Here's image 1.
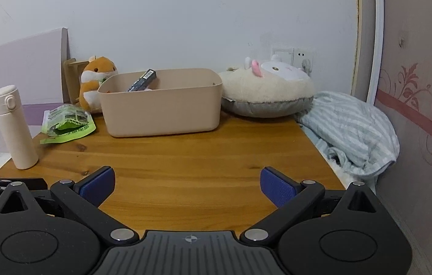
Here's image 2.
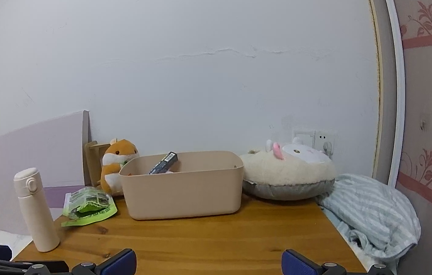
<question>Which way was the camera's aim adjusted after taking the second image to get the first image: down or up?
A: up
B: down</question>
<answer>B: down</answer>
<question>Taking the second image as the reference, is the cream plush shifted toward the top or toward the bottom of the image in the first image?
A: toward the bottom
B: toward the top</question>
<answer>B: toward the top</answer>
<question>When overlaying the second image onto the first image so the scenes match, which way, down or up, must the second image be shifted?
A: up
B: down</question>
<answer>A: up</answer>
